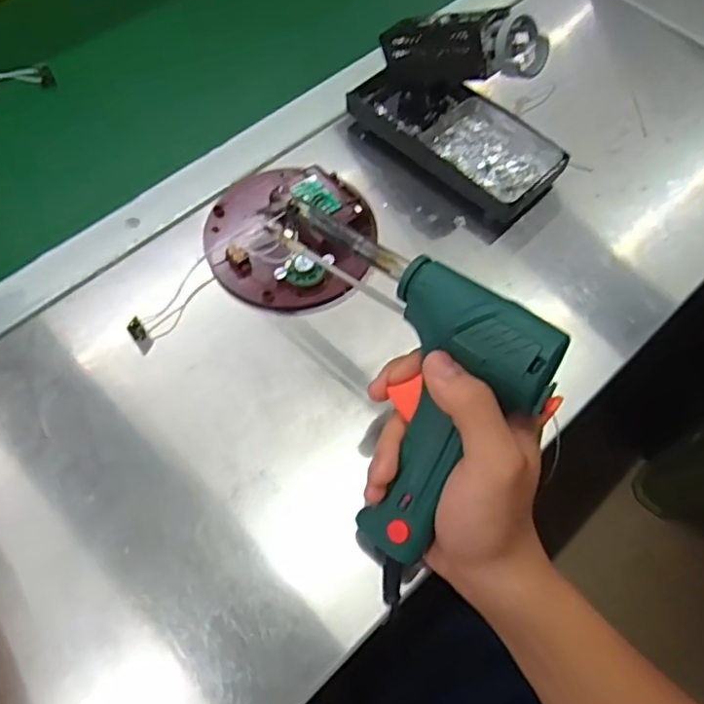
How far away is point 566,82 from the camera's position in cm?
52.3

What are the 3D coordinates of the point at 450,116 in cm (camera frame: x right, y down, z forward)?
(7.9, -19.0, 48.1)

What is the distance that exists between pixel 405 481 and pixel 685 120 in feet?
1.36

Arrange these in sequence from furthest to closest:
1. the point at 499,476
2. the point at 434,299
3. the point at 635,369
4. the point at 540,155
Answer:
the point at 635,369
the point at 540,155
the point at 434,299
the point at 499,476

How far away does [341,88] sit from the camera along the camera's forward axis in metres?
0.48

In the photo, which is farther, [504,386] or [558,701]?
[558,701]

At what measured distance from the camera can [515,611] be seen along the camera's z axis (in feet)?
0.95

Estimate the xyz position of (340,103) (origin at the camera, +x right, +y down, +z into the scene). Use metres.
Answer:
(-0.009, -0.198, 0.481)

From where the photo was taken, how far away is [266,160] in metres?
0.48

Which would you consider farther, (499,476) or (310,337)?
(310,337)

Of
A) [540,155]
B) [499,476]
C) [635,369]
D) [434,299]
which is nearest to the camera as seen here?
[499,476]

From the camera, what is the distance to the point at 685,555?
3.654 ft

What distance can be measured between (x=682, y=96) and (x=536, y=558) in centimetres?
42.6

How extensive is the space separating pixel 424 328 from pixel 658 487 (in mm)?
1000

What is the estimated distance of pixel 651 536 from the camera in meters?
1.15

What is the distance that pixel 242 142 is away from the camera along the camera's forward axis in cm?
47.8

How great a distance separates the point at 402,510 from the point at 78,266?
296 millimetres

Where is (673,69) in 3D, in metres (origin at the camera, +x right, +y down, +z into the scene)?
(0.277, -0.243, 0.509)

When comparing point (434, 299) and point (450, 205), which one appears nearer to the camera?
point (434, 299)

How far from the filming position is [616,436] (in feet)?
3.65

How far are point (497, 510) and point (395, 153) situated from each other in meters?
0.32

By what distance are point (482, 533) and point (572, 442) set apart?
3.220 ft

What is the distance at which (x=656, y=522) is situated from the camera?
113.1 centimetres
